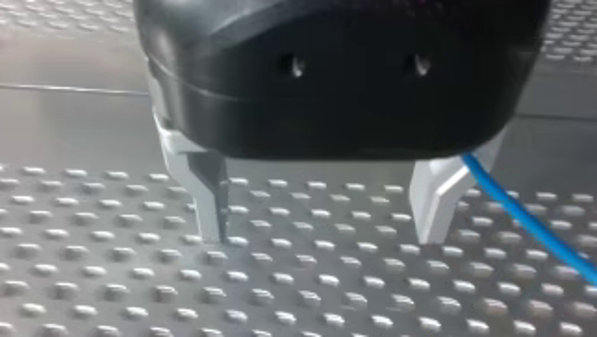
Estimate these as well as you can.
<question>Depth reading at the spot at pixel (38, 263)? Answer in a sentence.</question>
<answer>The z-distance from the camera to the spot at pixel (38, 263) is 23.5 centimetres.</answer>
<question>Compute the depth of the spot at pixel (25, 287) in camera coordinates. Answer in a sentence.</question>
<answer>From the viewpoint of this photo, the spot at pixel (25, 287) is 22.6 centimetres away.</answer>
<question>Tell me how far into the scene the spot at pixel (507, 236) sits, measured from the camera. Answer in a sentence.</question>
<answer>From the lens, the spot at pixel (507, 236) is about 27.6 centimetres away.</answer>
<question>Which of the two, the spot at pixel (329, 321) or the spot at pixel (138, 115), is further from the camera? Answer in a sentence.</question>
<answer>Of the spot at pixel (329, 321) and the spot at pixel (138, 115), the more distant from the viewpoint is the spot at pixel (138, 115).</answer>
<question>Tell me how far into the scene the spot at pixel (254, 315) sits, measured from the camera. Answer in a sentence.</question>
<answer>From the viewpoint of this photo, the spot at pixel (254, 315) is 22.7 centimetres away.</answer>
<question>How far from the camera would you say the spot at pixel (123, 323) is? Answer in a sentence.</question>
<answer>The spot at pixel (123, 323) has a depth from the camera of 21.9 centimetres.</answer>
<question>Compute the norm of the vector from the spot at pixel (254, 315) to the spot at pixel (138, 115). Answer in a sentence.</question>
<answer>As the crow flies, the spot at pixel (254, 315) to the spot at pixel (138, 115) is 14.5 centimetres.</answer>
